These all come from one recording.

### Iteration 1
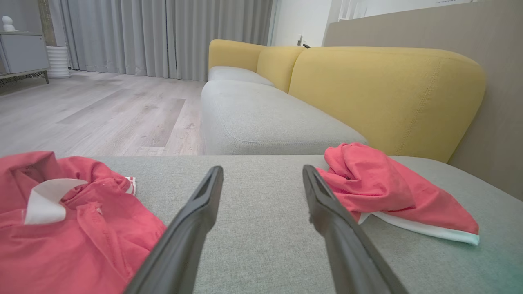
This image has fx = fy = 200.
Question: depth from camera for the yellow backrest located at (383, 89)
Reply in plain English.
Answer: In camera coordinates, the yellow backrest located at (383, 89) has a depth of 0.743 meters.

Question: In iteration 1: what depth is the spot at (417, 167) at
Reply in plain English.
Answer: The camera sees the spot at (417, 167) at a depth of 0.471 meters.


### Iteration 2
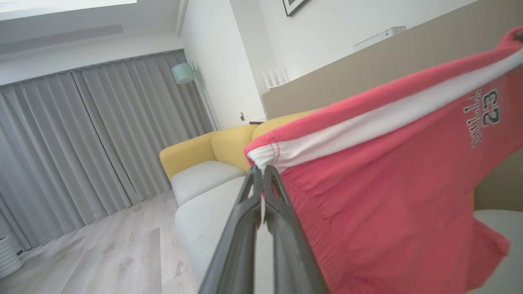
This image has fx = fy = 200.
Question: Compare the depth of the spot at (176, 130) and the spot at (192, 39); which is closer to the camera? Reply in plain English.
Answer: Of the spot at (176, 130) and the spot at (192, 39), the lower depth value goes to the spot at (192, 39).

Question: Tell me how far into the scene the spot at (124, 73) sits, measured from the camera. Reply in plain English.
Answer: The depth of the spot at (124, 73) is 2.841 meters.


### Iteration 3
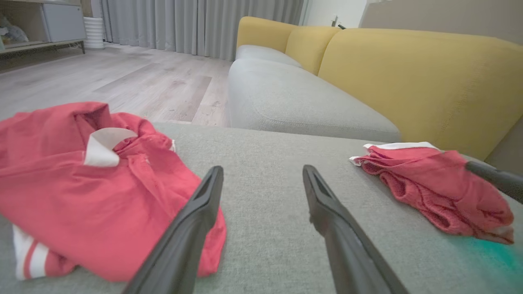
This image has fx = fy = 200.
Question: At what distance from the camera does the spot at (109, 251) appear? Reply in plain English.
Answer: The depth of the spot at (109, 251) is 0.137 meters.

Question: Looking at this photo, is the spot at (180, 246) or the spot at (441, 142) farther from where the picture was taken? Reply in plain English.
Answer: Looking at the spot at (180, 246) and the spot at (441, 142), the one further back is the spot at (441, 142).

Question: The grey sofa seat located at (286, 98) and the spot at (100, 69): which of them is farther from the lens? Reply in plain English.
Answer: Between the grey sofa seat located at (286, 98) and the spot at (100, 69), the greater distance from the camera belongs to the spot at (100, 69).

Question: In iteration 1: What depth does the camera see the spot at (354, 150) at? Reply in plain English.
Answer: From where the picture was taken, the spot at (354, 150) is about 0.286 meters away.

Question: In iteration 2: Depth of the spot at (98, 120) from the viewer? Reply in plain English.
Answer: Relative to the camera, the spot at (98, 120) sits at a depth of 2.726 meters.


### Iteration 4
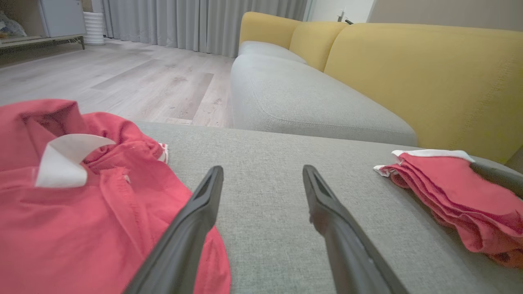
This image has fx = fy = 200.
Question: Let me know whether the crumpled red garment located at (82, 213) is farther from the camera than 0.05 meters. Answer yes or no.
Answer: yes

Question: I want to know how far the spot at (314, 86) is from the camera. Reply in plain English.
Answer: From where the picture was taken, the spot at (314, 86) is about 0.739 meters away.

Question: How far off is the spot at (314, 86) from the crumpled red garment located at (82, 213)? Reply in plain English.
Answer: The spot at (314, 86) lies at a distance from the crumpled red garment located at (82, 213) of about 0.750 meters.

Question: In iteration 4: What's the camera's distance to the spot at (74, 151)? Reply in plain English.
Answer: From where the picture was taken, the spot at (74, 151) is about 0.137 meters away.

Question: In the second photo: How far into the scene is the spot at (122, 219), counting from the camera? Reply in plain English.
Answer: The camera sees the spot at (122, 219) at a depth of 2.471 meters.


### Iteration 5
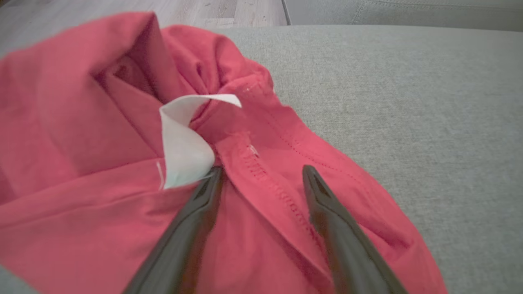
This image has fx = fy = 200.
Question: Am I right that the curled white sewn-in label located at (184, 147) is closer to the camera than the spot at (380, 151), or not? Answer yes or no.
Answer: yes

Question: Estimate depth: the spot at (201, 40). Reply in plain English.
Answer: The distance from the camera to the spot at (201, 40) is 0.109 meters.

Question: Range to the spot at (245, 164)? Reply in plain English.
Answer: The camera depth at the spot at (245, 164) is 0.102 meters.

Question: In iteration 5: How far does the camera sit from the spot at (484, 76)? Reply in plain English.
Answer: By my estimate, the spot at (484, 76) is 0.163 meters from the camera.

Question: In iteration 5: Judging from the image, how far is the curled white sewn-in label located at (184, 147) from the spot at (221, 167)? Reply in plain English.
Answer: The distance from the curled white sewn-in label located at (184, 147) to the spot at (221, 167) is 0.022 meters.

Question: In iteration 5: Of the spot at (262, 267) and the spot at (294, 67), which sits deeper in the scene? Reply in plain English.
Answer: Checking the spot at (262, 267) against the spot at (294, 67), the farther from the camera turns out to be the spot at (294, 67).

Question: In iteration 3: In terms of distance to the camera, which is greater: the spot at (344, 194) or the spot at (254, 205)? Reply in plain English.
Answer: For the spot at (344, 194) versus the spot at (254, 205), the deeper object is the spot at (344, 194).

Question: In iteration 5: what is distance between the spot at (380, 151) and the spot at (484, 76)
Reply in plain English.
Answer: Going straight from the spot at (380, 151) to the spot at (484, 76) covers 0.141 meters.

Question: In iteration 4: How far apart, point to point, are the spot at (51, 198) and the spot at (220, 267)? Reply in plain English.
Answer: In the real scene, the spot at (51, 198) and the spot at (220, 267) are separated by 0.114 meters, point to point.

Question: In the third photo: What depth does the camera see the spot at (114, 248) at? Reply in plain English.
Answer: Along the camera's viewing axis, the spot at (114, 248) is 0.139 meters out.

